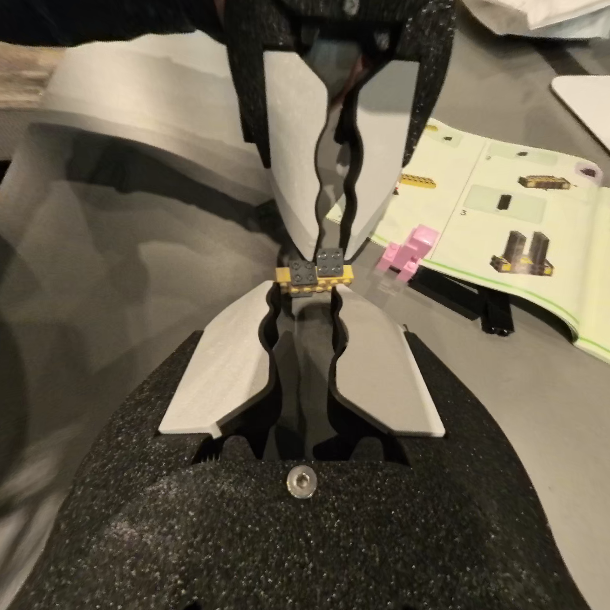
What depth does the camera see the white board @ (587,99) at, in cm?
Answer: about 29.2cm
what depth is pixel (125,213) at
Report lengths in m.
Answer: about 0.188m
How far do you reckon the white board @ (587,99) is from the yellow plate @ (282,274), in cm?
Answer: about 42.4cm
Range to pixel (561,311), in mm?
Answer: about 160mm
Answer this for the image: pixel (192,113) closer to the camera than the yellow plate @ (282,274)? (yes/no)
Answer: no
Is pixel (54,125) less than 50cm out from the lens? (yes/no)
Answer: yes
